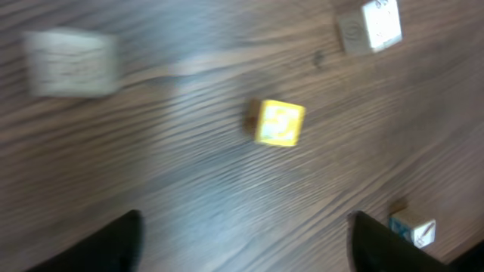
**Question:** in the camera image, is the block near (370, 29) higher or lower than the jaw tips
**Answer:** Higher.

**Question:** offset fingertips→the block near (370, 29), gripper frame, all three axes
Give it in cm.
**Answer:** Right: 9.4 cm, up: 6.4 cm, forward: 12.3 cm.

